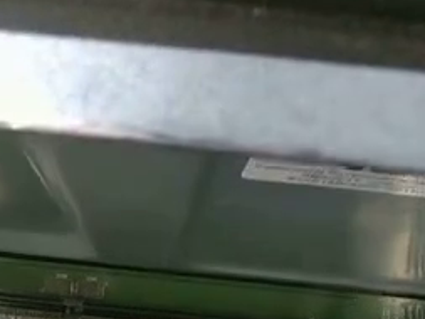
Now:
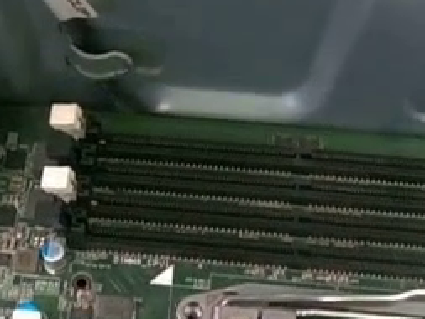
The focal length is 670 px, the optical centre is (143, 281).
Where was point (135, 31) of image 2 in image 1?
out of view
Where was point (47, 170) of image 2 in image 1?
out of view
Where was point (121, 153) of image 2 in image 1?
out of view
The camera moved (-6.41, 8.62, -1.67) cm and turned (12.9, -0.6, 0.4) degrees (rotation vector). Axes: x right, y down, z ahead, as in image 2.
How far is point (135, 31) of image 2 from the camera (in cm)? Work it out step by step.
In image 1: out of view, so can't triangulate
Depth by eye ≈ 18.0 cm
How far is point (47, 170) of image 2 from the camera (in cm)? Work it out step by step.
In image 1: out of view, so can't triangulate
Depth by eye ≈ 18.1 cm
